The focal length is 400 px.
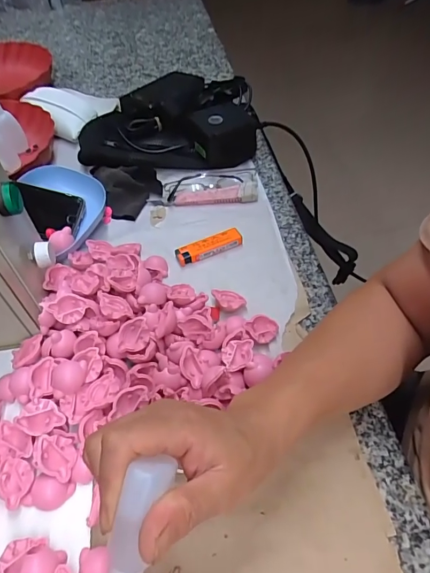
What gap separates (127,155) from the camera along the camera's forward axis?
57.9cm

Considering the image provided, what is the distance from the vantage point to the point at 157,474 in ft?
0.617

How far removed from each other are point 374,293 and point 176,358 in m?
0.187

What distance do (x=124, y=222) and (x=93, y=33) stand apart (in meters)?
0.774

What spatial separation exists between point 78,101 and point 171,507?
2.187ft

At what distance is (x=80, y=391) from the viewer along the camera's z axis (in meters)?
0.356

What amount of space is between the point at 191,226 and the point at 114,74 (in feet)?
1.689

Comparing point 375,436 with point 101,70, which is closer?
point 375,436

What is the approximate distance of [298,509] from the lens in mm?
312

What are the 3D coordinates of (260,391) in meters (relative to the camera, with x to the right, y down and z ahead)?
(0.033, 0.077, 0.294)

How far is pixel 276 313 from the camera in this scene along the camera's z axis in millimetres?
429

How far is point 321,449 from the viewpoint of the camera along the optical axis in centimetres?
33.9

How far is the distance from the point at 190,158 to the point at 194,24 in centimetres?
56.4

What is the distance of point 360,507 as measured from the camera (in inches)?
12.30

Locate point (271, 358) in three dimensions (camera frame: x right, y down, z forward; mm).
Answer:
(55, 71, 398)

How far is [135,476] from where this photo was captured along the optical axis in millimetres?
184

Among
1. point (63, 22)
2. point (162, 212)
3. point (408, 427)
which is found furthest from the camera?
point (63, 22)

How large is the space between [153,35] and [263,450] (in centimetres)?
100.4

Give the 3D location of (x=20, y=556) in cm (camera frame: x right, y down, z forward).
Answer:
(-13.5, 18.8, 27.5)

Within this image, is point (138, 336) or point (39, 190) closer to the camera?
point (138, 336)

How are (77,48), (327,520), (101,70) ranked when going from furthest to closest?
(77,48) → (101,70) → (327,520)

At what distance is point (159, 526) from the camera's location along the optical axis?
0.174 m

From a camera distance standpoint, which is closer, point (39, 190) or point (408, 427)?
point (408, 427)
